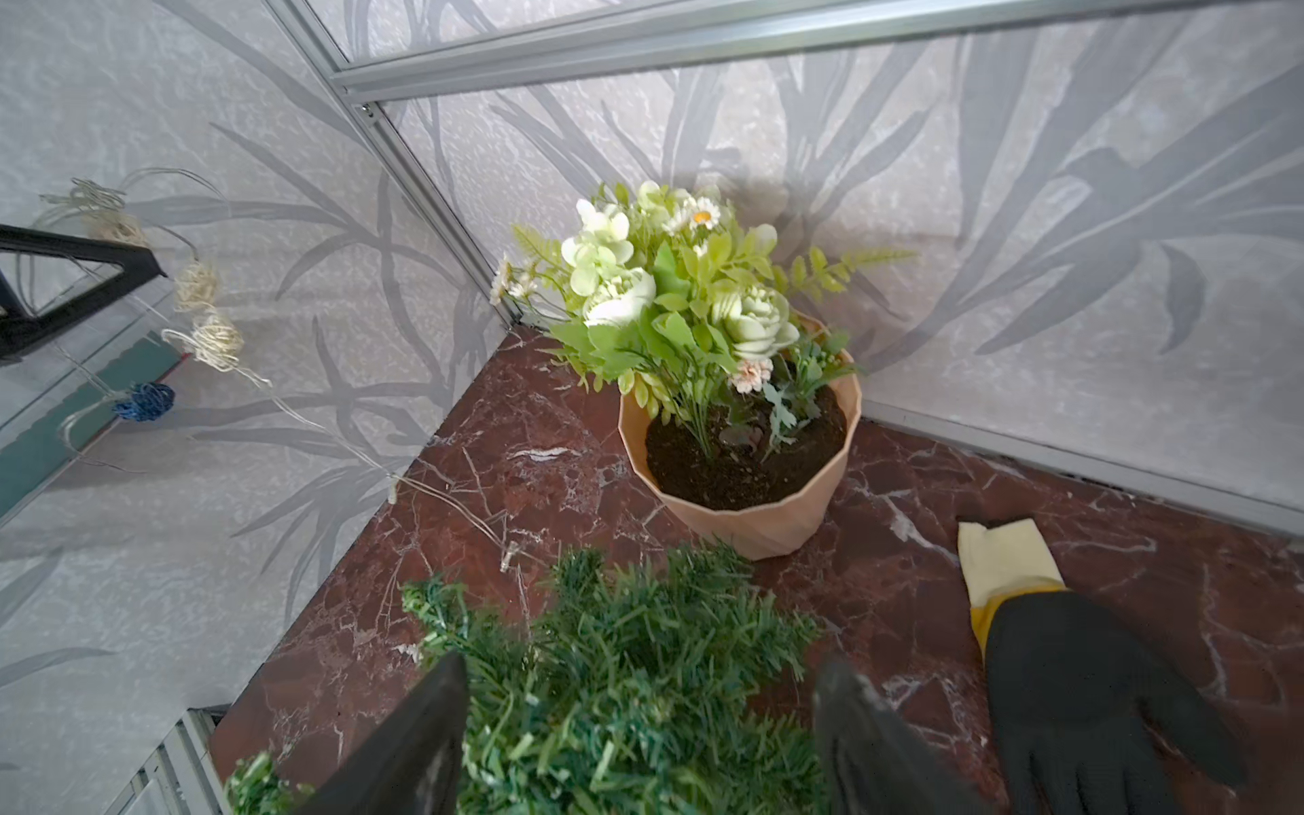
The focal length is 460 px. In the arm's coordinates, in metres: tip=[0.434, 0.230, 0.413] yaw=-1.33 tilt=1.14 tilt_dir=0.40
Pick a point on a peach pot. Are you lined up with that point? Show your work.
Peach pot: pixel (767, 530)
Going straight down, the gripper lands at: (791, 757)
Gap right in the image: about 0.018 m (as if seen from straight overhead; perspective puts the point's pixel left of the landing spot)
Gap up in the image: about 0.135 m
Image right, in the arm's axes = (cos(yaw), sin(yaw)) = (cos(-1.33), sin(-1.33)) = (0.238, -0.971)
Image up, in the arm's axes = (-sin(yaw), cos(yaw)) = (0.971, 0.238)
Move = gap right * image right + gap up * image up = 0.018 * (0.238, -0.971) + 0.135 * (0.971, 0.238) = (0.135, 0.015) m
New position = tip + move = (0.434, 0.230) + (0.135, 0.015) = (0.569, 0.245) m
Distance to move = sqrt(0.135^2 + 0.015^2) = 0.136 m
Lined up (within 0.02 m)? 0.136 >= 0.02, so no
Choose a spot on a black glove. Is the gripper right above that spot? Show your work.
Black glove: pixel (1075, 677)
Going straight down, the gripper lands at: (791, 757)
Gap right in the image: about 0.217 m
Gap up in the image: about 0.044 m
Image right, in the arm's axes = (cos(yaw), sin(yaw)) = (cos(-1.33), sin(-1.33)) = (0.238, -0.971)
Image up, in the arm's axes = (-sin(yaw), cos(yaw)) = (0.971, 0.238)
Move = gap right * image right + gap up * image up = 0.217 * (0.238, -0.971) + 0.044 * (0.971, 0.238) = (0.094, -0.200) m
New position = tip + move = (0.434, 0.230) + (0.094, -0.200) = (0.528, 0.030) m
Distance to move = sqrt(0.094^2 + (-0.200)^2) = 0.221 m
Lined up (within 0.02 m)? 0.221 >= 0.02, so no
